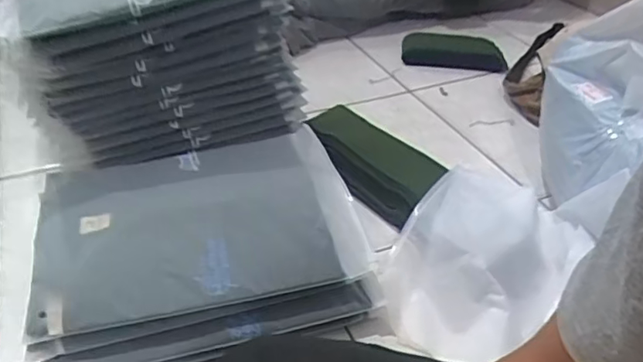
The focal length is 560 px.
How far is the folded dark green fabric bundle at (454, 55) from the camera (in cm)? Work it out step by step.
Edges: (401, 47), (503, 55)
Physical size ≈ 24.8 cm
Size in pixels = √((503 − 401)² + (55 − 47)²) = 102 px
Depth = focal length × physical size ÷ size in pixels = 560 × 24.8 ÷ 102 = 136.2 cm
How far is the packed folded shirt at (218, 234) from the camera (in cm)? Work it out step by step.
Edges: (26, 315), (370, 249)
Physical size ≈ 45.3 cm
Size in pixels = √((370 − 26)² + (315 − 249)²) = 350 px
Depth = focal length × physical size ÷ size in pixels = 560 × 45.3 ÷ 350 = 72.5 cm
